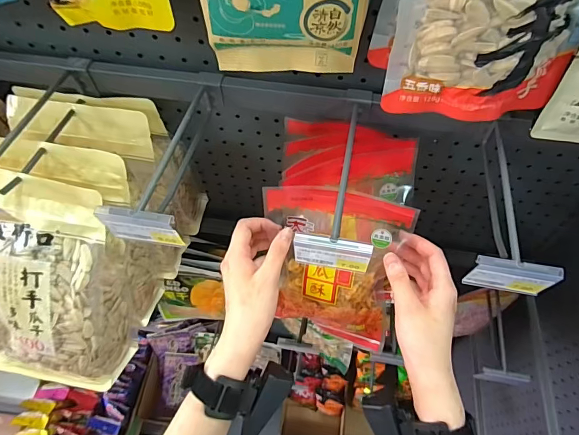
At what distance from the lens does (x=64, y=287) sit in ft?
1.386

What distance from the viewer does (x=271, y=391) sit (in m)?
0.390

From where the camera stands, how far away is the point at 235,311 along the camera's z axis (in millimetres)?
371

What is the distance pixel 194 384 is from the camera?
36.8 cm

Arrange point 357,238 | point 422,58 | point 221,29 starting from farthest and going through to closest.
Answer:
point 357,238 > point 221,29 > point 422,58

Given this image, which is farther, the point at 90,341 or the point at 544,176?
the point at 544,176

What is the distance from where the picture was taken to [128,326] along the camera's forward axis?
1.651 ft

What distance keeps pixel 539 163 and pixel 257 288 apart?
15.09 inches

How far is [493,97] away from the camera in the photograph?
30.1 centimetres

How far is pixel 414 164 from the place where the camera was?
409 millimetres

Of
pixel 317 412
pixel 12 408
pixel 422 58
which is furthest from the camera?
pixel 12 408

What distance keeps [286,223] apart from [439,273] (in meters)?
0.157

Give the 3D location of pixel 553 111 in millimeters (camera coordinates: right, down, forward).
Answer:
(229, -91, 326)

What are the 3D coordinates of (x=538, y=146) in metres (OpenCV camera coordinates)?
(0.300, -0.086, 0.454)

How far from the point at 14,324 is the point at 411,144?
1.524 ft

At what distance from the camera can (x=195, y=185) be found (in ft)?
2.027

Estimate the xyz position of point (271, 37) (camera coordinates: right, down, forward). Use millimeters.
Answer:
(-14, -148, 326)

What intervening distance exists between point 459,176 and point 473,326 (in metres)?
0.366

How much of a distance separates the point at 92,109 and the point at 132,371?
3.098 feet

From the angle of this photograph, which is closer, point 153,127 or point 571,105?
point 571,105

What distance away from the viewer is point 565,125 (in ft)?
1.077

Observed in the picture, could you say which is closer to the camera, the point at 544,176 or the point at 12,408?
the point at 544,176

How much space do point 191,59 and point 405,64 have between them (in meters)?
0.249
